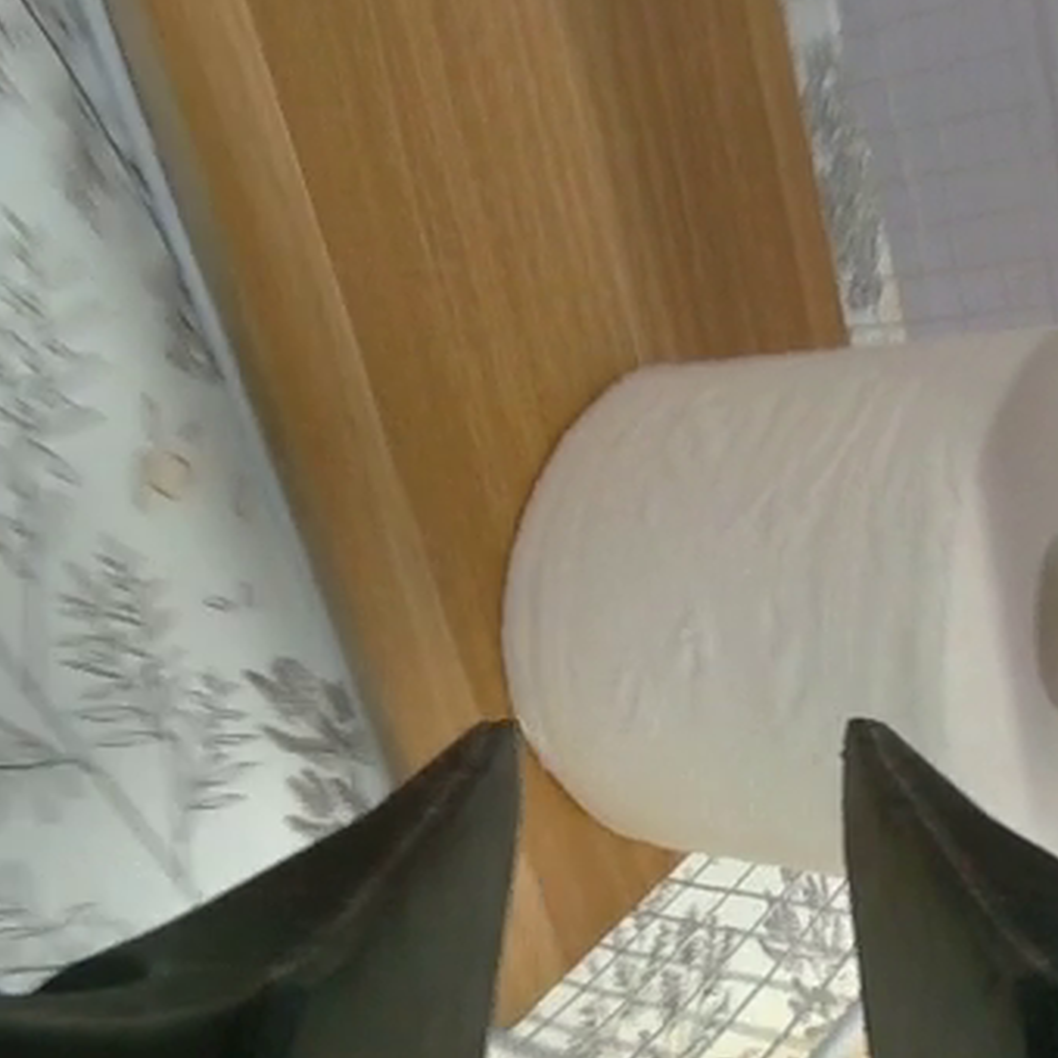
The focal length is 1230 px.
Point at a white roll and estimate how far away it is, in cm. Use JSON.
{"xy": [773, 549], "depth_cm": 21.7}
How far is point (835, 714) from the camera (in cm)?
21.2
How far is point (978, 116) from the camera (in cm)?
37.1
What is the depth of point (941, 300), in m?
0.399
